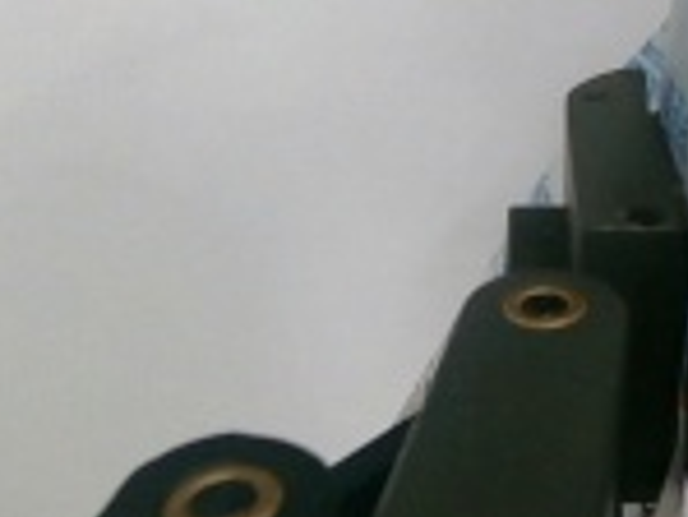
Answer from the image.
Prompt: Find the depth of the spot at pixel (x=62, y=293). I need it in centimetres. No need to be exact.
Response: I'd estimate 30 cm.

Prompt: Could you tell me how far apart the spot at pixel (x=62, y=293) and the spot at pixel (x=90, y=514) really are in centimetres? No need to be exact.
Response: 6 cm

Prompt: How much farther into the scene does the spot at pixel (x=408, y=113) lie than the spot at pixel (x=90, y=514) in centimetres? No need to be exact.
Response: Around 9 cm deeper.

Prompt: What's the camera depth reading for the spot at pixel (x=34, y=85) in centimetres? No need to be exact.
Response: Looks like 34 cm.

